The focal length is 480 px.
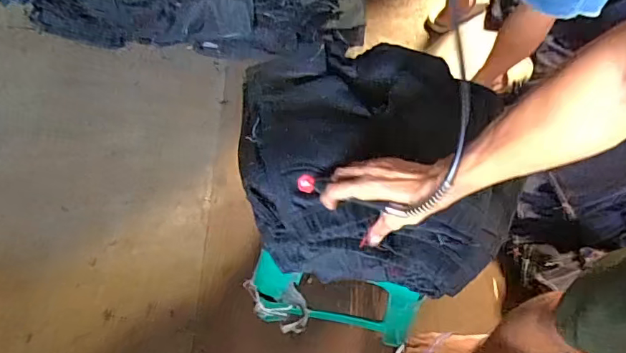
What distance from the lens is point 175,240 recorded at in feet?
4.134

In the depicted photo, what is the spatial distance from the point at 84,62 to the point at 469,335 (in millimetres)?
1342

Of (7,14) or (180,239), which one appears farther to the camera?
(7,14)

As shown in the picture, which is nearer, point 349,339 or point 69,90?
point 349,339

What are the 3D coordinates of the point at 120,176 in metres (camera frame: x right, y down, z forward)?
(-0.538, 0.001, 1.339)

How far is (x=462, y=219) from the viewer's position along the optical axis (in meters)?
0.657

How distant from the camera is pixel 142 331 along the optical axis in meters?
1.149

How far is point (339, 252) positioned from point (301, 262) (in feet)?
0.260

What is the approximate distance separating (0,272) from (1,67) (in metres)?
0.639

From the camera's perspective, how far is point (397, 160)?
598 millimetres

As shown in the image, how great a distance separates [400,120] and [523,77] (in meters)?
0.848

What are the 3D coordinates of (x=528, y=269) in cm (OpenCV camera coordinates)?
(51.3, 22.0, 113.6)

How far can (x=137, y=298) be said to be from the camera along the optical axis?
1194mm

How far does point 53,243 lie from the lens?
1253 millimetres

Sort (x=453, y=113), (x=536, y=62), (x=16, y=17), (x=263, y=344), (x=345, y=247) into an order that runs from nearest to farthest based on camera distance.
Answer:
(x=345, y=247) → (x=453, y=113) → (x=263, y=344) → (x=536, y=62) → (x=16, y=17)

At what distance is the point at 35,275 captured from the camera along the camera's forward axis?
3.990ft

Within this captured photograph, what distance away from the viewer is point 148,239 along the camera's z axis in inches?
49.68

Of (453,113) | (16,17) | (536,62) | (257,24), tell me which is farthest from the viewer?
(16,17)

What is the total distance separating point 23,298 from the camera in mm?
1194

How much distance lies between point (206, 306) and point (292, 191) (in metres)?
0.633

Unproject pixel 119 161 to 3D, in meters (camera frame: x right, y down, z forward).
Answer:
(-0.551, -0.044, 1.360)

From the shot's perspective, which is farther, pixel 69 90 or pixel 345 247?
pixel 69 90

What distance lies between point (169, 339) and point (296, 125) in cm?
69.7
